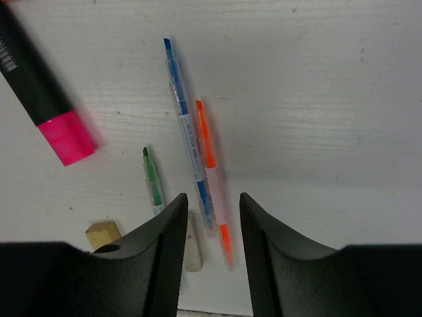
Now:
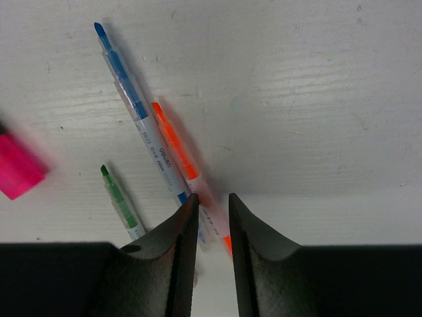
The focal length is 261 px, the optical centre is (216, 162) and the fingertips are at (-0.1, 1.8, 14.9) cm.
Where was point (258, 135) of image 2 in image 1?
[274, 137]
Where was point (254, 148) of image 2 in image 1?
[270, 148]
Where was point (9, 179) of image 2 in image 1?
[67, 149]
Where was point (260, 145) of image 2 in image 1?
[275, 146]
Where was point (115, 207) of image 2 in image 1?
[147, 184]
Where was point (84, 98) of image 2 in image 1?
[142, 91]
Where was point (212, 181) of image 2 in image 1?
[231, 172]
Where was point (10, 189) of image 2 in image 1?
[66, 157]
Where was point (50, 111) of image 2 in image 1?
[112, 97]
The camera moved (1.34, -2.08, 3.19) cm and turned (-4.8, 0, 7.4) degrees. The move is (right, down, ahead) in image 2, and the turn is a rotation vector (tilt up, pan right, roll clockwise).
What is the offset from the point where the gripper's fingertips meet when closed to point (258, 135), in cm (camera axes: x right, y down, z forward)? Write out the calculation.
Match in image 1: (274, 137)
Lens distortion: small
Corrected for the turn = (274, 137) rotated by (4.8, 0, -7.4) degrees = (270, 107)
Parallax in y = 107 - 135 = -28 px
Pixels from centre = 107 - 162 = -55 px
Depth = (focal length * move down - pixels from centre * move ahead) / parallax = (261 * (-2.08) - (-55) * 3.19) / (-28) = (-542.88 - (-175.45)) / (-28) = -367.43 / (-28) = 13.1 cm
Right of the camera = (x - centre x) * depth / focal length = (258 - 216) * 13.1 / 261 = 2.1 cm
Down from the camera = (y - centre y) * depth / focal length = (135 - 162) * 13.1 / 261 = -1.4 cm
Offset = (right, down, depth) - fingertips = (2.1, -1.4, 13.1) - (-0.1, 1.8, 14.9) = (2.2, -3.2, -1.8) cm
Between the fingers? no
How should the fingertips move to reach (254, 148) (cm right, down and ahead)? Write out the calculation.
Match in image 1: (270, 148)
Lens distortion: small
Corrected for the turn = (270, 148) rotated by (4.8, 0, -7.4) degrees = (267, 119)
Parallax in y = 119 - 148 = -29 px
Pixels from centre = 119 - 162 = -43 px
Depth = (focal length * move down - pixels from centre * move ahead) / parallax = (261 * (-2.08) - (-43) * 3.19) / (-29) = (-542.88 - (-137.17)) / (-29) = -405.71 / (-29) = 14.0 cm
Right of the camera = (x - centre x) * depth / focal length = (254 - 216) * 14.0 / 261 = 2.0 cm
Down from the camera = (y - centre y) * depth / focal length = (148 - 162) * 14.0 / 261 = -0.8 cm
Offset = (right, down, depth) - fingertips = (2.0, -0.8, 14.0) - (-0.1, 1.8, 14.9) = (2.1, -2.6, -0.9) cm
Between the fingers? no
